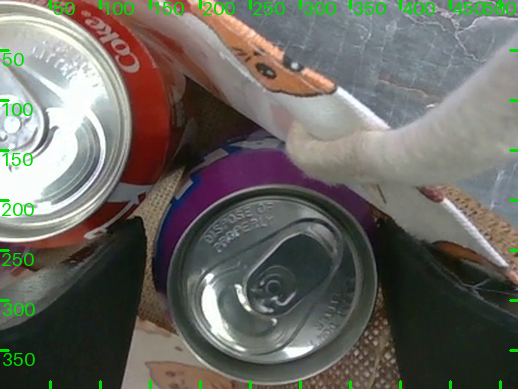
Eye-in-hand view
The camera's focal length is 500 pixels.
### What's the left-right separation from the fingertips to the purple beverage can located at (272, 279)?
Right: 0.3 cm.

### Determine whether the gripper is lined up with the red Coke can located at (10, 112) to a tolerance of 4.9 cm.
No.

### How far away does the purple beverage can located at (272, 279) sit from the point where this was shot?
Approximately 12.4 cm.

